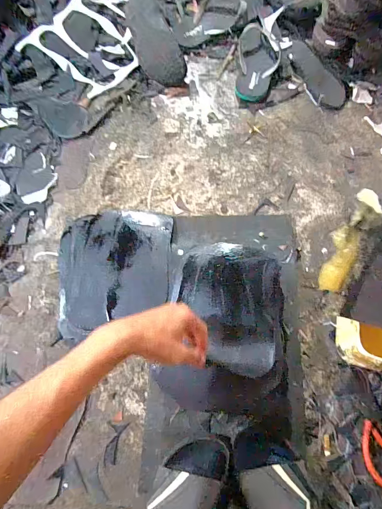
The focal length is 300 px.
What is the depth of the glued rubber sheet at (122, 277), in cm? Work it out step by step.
Edges: (82, 217), (82, 340)
Actual size ≈ 25.2 cm
Size in the image = 340 - 217 = 123 px
Depth = focal length · actual size / size in the image = 300 · 25.2 / 123 = 61.5 cm
